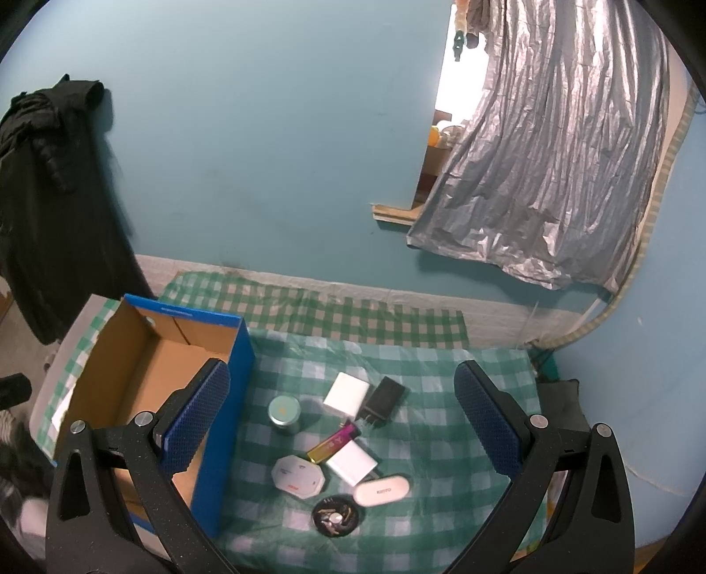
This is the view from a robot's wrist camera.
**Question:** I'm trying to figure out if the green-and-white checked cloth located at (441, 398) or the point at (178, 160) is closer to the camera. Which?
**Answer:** the green-and-white checked cloth located at (441, 398)

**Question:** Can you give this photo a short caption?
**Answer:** Small items on a checked tablecloth

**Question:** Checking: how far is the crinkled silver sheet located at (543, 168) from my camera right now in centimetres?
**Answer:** 50.6cm

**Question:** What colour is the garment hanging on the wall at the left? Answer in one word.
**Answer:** Black

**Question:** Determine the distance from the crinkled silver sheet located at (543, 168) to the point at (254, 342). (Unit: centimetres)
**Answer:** 77.3cm

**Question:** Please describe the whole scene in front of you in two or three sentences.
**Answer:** My two gripper fingers reach over a table covered in a green-and-white checked cloth, where a group of small items sits, including white boxes, a black box, a round container and an oblong case. An open cardboard box with blue outer sides stands on the left. Behind the table are blue walls, a dark garment hanging on the left and a shiny silver sheet partly covering an opening on the right.

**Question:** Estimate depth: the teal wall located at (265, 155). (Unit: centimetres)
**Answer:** 64.0cm

